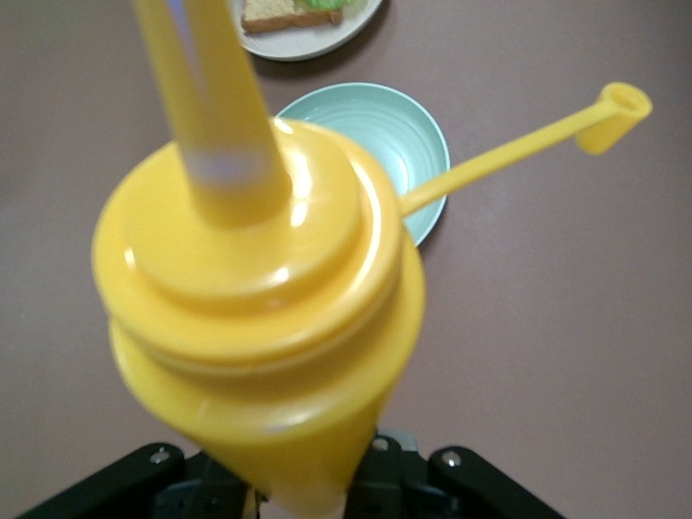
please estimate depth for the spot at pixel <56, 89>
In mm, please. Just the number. 539
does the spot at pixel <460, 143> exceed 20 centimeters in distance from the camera Yes.
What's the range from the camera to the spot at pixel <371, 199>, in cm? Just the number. 6.3
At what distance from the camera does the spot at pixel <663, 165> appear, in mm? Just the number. 347
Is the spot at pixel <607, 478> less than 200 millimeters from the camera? No.
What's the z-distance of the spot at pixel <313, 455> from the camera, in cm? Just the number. 7.6
